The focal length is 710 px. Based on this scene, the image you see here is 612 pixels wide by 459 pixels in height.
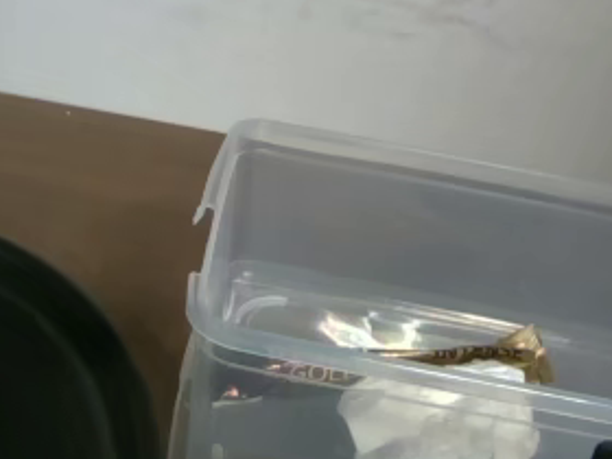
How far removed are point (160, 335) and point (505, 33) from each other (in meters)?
0.38

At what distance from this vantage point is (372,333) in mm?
408

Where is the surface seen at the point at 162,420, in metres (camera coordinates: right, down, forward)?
(-0.066, 0.088, 0.323)

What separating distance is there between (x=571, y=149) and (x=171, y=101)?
34.9cm

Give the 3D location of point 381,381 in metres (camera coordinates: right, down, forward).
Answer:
(0.023, 0.049, 0.232)

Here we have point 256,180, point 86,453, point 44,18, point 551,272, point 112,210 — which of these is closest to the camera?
point 86,453

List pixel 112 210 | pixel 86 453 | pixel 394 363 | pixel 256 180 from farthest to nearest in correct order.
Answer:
pixel 112 210 > pixel 256 180 > pixel 86 453 > pixel 394 363

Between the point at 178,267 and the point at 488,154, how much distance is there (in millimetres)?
325

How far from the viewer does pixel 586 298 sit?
43.4 cm

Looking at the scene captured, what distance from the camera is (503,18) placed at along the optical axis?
1.896ft

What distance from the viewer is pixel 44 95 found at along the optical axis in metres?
0.61

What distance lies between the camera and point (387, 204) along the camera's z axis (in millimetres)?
399

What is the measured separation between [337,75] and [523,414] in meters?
0.41

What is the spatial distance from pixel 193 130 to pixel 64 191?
16.4 centimetres

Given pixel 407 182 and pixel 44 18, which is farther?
pixel 44 18

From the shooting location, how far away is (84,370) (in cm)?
33.2

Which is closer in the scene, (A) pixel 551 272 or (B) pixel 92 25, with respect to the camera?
(A) pixel 551 272

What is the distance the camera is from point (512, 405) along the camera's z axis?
0.778 feet

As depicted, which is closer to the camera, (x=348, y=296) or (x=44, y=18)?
(x=348, y=296)

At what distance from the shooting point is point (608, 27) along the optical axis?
0.58m

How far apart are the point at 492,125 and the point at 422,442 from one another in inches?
16.66

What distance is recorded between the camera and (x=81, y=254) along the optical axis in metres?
0.42

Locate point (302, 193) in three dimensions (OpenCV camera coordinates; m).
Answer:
(-0.003, -0.020, 0.392)
